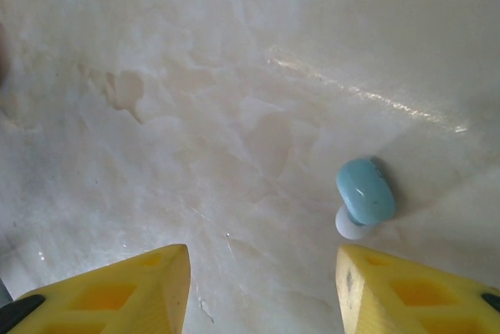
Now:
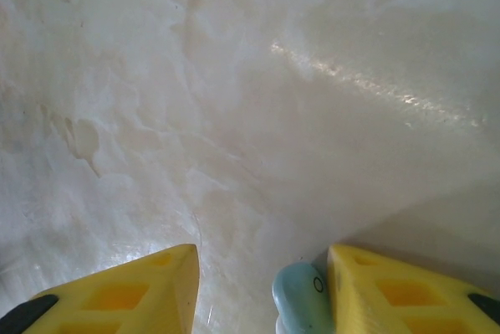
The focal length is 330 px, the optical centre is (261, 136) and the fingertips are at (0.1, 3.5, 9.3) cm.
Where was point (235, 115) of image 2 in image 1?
[294, 41]
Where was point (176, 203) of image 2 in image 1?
[228, 134]
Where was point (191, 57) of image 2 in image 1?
out of view
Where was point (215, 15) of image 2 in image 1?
out of view
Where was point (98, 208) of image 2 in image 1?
[138, 155]
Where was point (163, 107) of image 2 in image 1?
[218, 44]
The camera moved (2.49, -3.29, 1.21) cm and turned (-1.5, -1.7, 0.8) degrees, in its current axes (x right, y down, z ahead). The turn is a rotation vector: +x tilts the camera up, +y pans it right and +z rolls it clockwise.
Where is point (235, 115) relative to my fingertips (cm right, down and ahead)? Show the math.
Same point in image 1: (294, 41)
Lens distortion: small
Corrected for the turn = (294, 41) rotated by (1.5, 1.7, -0.8) degrees = (303, 31)
Shift in y = 31 - 115 = -84 px
Pixels from centre = 31 - 136 = -105 px
Depth = (focal length * move down - pixels from centre * move ahead) / shift = (330 * (-3.29) - (-105) * 1.21) / (-84) = (-1085.7 - (-127.05)) / (-84) = -958.65 / (-84) = 11.4 cm
Right of the camera = (x - centre x) * depth / focal length = (235 - 261) * 11.4 / 330 = -0.9 cm
Down from the camera = (y - centre y) * depth / focal length = (115 - 136) * 11.4 / 330 = -0.7 cm
From the fingertips = (right, down, depth) - fingertips = (-0.9, -0.7, 11.4) - (0.1, 3.5, 9.3) = (-1.0, -4.2, 2.1) cm
Between the fingers? no
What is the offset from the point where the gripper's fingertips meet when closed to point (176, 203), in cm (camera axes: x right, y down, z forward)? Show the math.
Same point in image 1: (228, 134)
Lens distortion: small
Corrected for the turn = (228, 134) rotated by (1.5, 1.7, -0.8) degrees = (238, 126)
Shift in y = 126 - 203 = -77 px
Pixels from centre = 126 - 136 = -10 px
Depth = (focal length * move down - pixels from centre * move ahead) / shift = (330 * (-3.29) - (-10) * 1.21) / (-77) = (-1085.7 - (-12.1)) / (-77) = -1073.6 / (-77) = 13.9 cm
Right of the camera = (x - centre x) * depth / focal length = (176 - 261) * 13.9 / 330 = -3.6 cm
Down from the camera = (y - centre y) * depth / focal length = (203 - 136) * 13.9 / 330 = 2.8 cm
From the fingertips = (right, down, depth) - fingertips = (-3.6, 2.8, 13.9) - (0.1, 3.5, 9.3) = (-3.7, -0.7, 4.6) cm
Between the fingers? no
